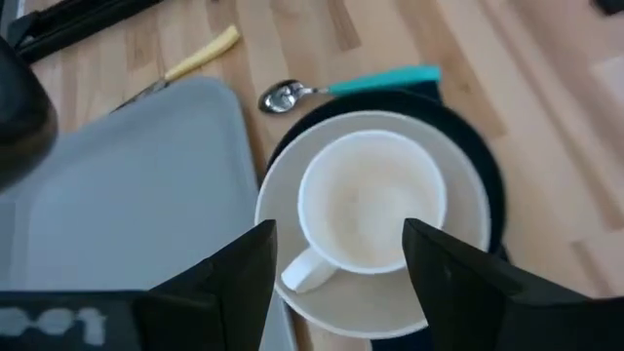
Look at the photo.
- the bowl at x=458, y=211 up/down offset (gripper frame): down by 3.5 centimeters
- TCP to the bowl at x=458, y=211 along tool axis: 9.2 centimeters
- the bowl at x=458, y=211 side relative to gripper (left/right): right
